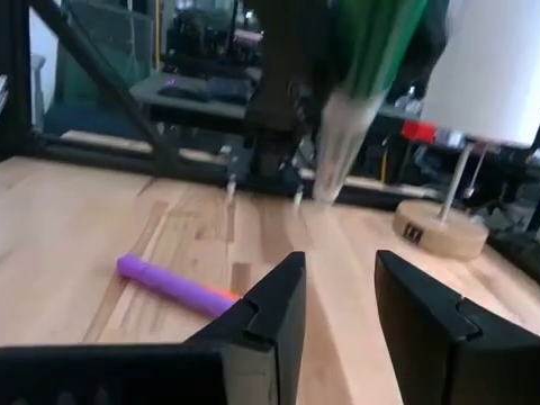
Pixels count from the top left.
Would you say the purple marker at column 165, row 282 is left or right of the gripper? I'd say left.
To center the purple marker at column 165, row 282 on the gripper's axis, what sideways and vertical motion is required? It's 5.2 inches to the left and 4.5 inches down in the gripper's frame.
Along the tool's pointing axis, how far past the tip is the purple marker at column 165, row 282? 6.4 inches along the approach axis.
